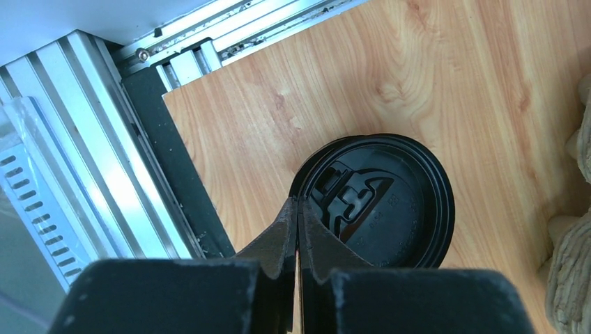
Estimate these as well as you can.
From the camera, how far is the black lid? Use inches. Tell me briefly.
Looks like 6.6 in.
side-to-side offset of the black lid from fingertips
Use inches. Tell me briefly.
1.6 in right.
